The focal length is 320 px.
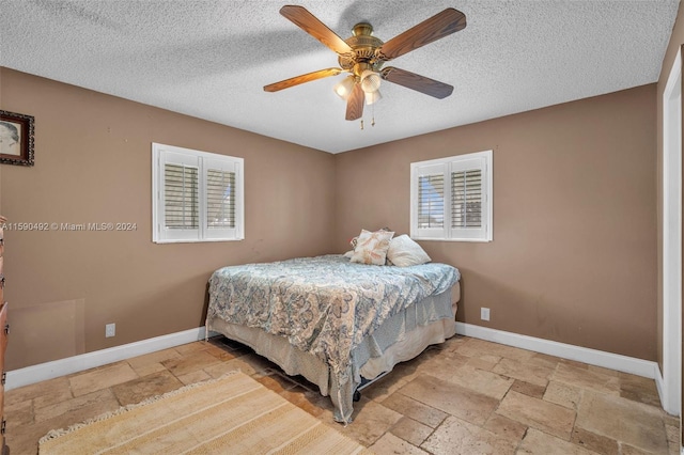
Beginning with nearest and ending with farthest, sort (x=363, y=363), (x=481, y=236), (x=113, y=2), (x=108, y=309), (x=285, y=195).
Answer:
1. (x=113, y=2)
2. (x=363, y=363)
3. (x=108, y=309)
4. (x=481, y=236)
5. (x=285, y=195)

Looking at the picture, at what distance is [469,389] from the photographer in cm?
233

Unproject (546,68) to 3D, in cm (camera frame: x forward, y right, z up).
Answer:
(230, 148, 115)

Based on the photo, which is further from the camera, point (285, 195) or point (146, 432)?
point (285, 195)

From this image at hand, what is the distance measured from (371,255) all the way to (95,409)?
255 centimetres

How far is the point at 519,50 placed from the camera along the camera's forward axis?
6.77 ft

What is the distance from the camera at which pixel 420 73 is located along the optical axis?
2.37 metres

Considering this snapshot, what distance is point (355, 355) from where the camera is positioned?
2.08 m

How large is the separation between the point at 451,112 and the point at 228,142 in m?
2.41

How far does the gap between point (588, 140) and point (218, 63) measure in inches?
122

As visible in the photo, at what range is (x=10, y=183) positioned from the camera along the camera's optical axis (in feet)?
7.61

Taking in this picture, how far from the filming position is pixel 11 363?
232 centimetres

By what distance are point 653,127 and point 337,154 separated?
3.45 metres

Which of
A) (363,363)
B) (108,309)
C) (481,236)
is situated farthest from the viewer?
(481,236)

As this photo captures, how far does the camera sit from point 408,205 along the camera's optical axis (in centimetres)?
394

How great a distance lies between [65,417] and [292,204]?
2.91m

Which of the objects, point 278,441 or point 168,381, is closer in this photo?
point 278,441

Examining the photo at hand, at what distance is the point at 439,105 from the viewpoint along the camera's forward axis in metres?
2.97

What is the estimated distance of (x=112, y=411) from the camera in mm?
2029

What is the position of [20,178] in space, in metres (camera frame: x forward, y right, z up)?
(2.36, -2.38, 0.36)

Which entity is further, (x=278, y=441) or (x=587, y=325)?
(x=587, y=325)

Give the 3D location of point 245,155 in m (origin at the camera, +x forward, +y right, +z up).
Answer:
(3.72, -1.13, 0.84)

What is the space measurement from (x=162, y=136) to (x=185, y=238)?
102 centimetres
